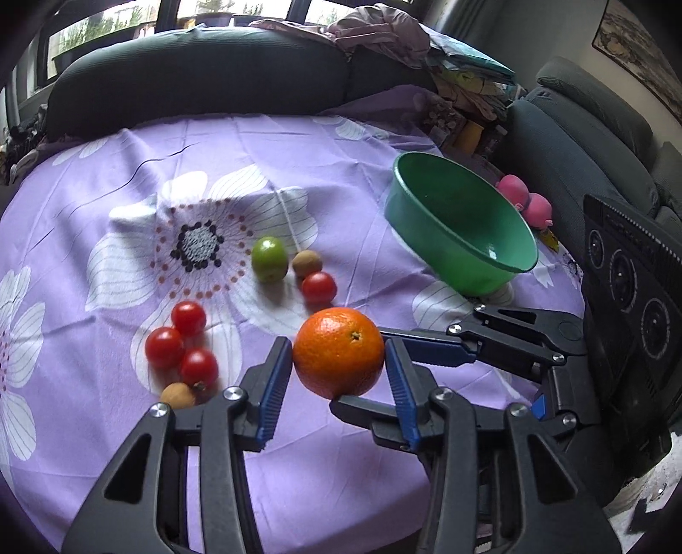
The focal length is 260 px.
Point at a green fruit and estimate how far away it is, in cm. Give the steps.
Pixel: (268, 256)
Endpoints: (268, 236), (271, 282)
Size in the image = √((271 − 268)² + (282 − 236)²) = 46 px
Real size ≈ 3.8 cm
Distance = focal length × real size ÷ size in the image = 260 × 3.8 ÷ 46 = 21.5 cm
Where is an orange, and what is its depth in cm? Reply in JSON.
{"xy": [337, 345], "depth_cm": 10.4}
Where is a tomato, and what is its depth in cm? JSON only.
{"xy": [164, 349], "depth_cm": 13.7}
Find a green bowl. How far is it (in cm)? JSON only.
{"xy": [453, 218], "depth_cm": 35.5}
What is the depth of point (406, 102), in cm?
53.9
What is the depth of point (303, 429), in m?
0.148
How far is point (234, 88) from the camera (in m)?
0.396
